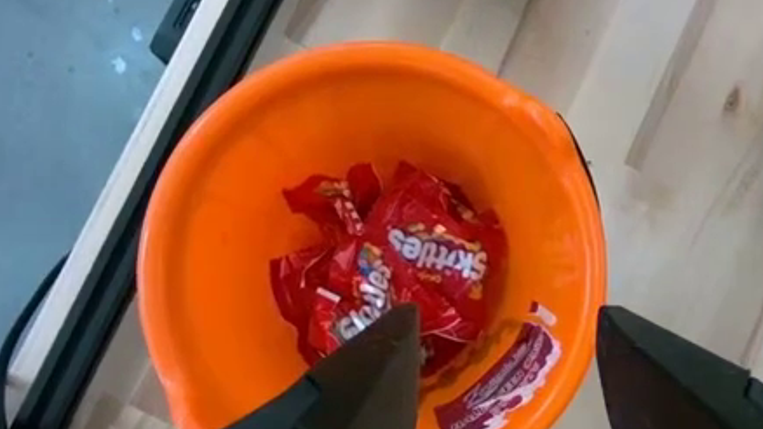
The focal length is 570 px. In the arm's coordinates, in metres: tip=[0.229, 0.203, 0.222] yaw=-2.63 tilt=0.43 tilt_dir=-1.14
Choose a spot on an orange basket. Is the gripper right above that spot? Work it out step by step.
Orange basket: pixel (211, 208)
Going straight down, the gripper lands at: (470, 297)
Offset right in the image: about -0.103 m
Offset up in the image: about 0.036 m
Image right, in the arm's axes = (cos(yaw), sin(yaw)) = (cos(-2.63), sin(-2.63)) = (-0.872, -0.490)
Image up, in the arm's axes = (-sin(yaw), cos(yaw)) = (0.490, -0.872)
Move = offset right * image right + offset up * image up = -0.103 * (-0.872, -0.490) + 0.036 * (0.490, -0.872) = (0.107, 0.019) m
Target = tip + move = (0.229, 0.203) + (0.107, 0.019) = (0.336, 0.222) m
Distance to move = sqrt(0.107^2 + 0.019^2) = 0.109 m
Lined up (within 0.02 m)? 0.109 >= 0.02, so no
